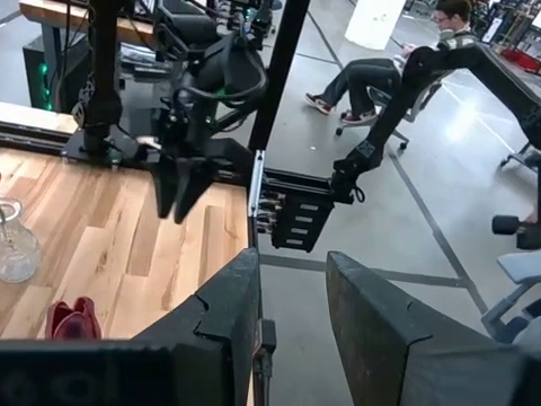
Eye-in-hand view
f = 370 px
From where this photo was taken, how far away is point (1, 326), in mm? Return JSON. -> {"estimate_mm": 506}
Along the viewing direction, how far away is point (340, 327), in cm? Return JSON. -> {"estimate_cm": 9.0}
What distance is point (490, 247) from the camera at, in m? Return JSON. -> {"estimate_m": 2.560}
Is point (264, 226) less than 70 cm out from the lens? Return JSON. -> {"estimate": false}
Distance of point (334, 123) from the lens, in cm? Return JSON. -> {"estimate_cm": 338.1}
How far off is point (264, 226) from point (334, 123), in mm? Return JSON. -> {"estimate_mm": 2601}
